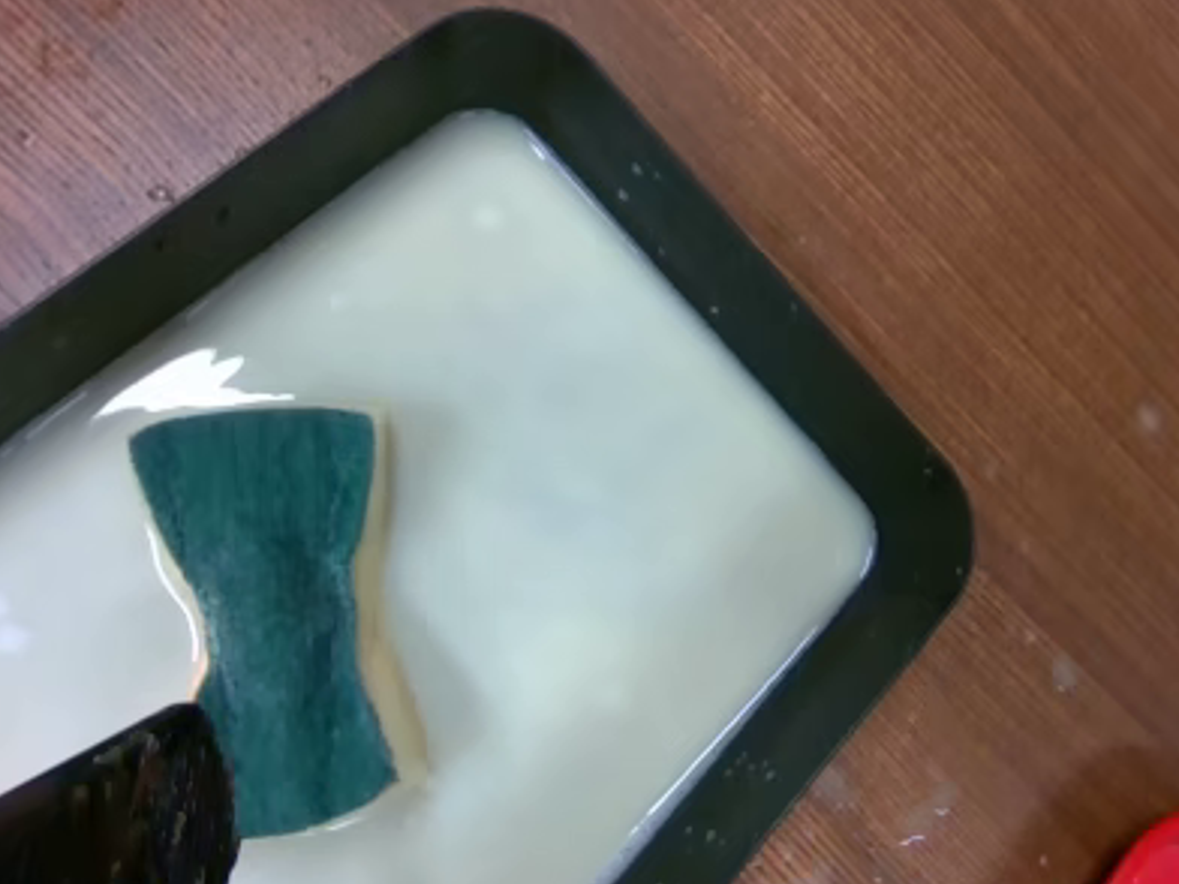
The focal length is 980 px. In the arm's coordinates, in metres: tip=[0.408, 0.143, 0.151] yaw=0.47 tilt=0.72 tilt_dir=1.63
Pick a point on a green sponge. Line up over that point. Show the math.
Green sponge: at (266, 488)
Spot straight below the gripper: (503, 663)
Offset right in the picture ~ -0.055 m
Offset up in the picture ~ 0.038 m
Picture right, in the arm's axes = (cos(yaw), sin(yaw)) = (cos(0.47), sin(0.47)) = (0.892, 0.453)
Picture up, in the arm's axes = (-sin(yaw), cos(yaw)) = (-0.453, 0.892)
Move = offset right * picture right + offset up * picture up = -0.055 * (0.892, 0.453) + 0.038 * (-0.453, 0.892) = (-0.066, 0.009) m
Goal = tip + move = (0.408, 0.143) + (-0.066, 0.009) = (0.342, 0.152) m
Length of the move = sqrt((-0.066)**2 + 0.009**2) = 0.067 m
Lined up before moving (within 0.02 m)? 0.067 >= 0.02, so no
